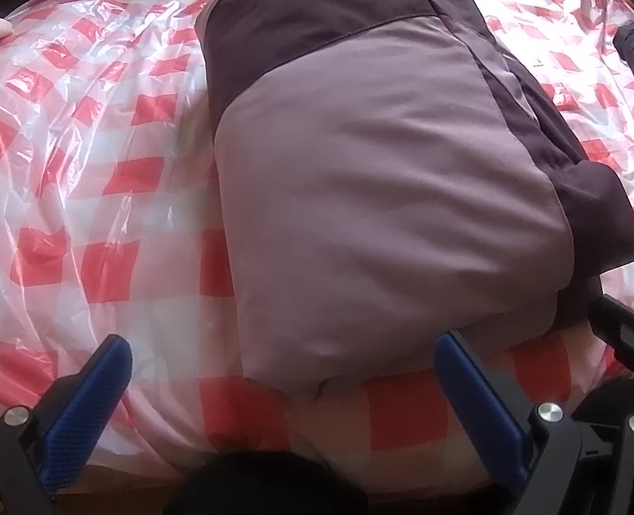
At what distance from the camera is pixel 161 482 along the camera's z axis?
8.58 inches

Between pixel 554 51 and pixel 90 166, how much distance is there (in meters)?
0.750

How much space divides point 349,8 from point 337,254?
16.6cm

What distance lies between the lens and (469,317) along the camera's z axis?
0.163 meters

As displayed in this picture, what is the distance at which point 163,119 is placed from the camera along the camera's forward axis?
378mm

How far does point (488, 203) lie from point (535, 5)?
84.3cm

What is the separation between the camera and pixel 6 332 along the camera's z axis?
0.200 m

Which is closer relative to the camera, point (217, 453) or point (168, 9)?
point (217, 453)

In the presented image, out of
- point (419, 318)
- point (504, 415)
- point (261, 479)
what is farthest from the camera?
point (261, 479)

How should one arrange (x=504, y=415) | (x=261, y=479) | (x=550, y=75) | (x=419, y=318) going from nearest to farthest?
(x=504, y=415) < (x=419, y=318) < (x=261, y=479) < (x=550, y=75)

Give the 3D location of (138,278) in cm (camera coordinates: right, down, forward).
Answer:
(-13.6, 1.8, 25.8)

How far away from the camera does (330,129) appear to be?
7.14 inches

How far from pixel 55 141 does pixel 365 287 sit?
0.383 meters

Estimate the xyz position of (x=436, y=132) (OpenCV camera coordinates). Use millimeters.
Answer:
(59, -59, 166)

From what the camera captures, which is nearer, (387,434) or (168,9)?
(387,434)

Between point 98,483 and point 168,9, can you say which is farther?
point 168,9

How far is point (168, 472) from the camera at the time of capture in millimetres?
215

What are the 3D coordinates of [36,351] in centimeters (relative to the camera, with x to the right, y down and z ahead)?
(-20.3, 7.3, 20.8)

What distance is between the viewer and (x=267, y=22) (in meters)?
0.221

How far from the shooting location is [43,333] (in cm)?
21.5

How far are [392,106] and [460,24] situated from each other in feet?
0.345

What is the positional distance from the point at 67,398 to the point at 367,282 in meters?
0.127

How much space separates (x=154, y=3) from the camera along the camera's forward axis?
549 mm
